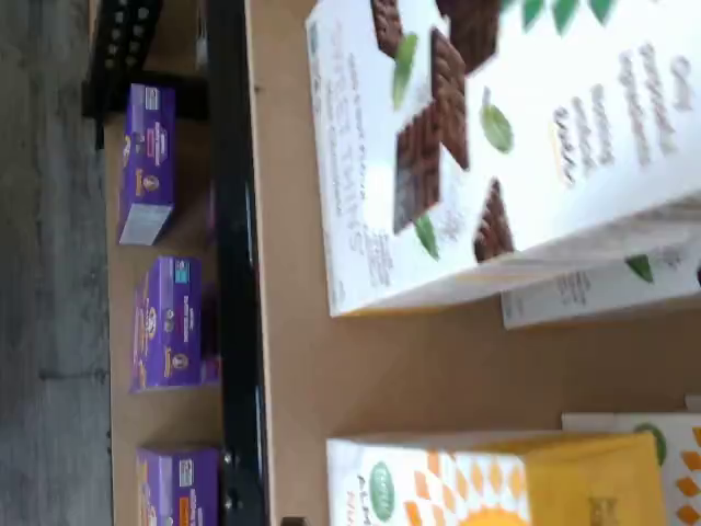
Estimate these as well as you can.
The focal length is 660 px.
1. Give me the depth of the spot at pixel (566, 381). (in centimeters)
Roughly 34.3 centimeters.
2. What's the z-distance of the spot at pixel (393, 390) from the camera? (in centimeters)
Estimated at 30.0 centimeters.
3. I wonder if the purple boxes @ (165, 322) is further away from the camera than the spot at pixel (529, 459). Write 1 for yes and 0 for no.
1
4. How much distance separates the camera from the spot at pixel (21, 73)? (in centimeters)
Maybe 97.4 centimeters.
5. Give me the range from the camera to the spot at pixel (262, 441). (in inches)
I'd say 11.0 inches.
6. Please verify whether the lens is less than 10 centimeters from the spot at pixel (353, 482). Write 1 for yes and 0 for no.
0
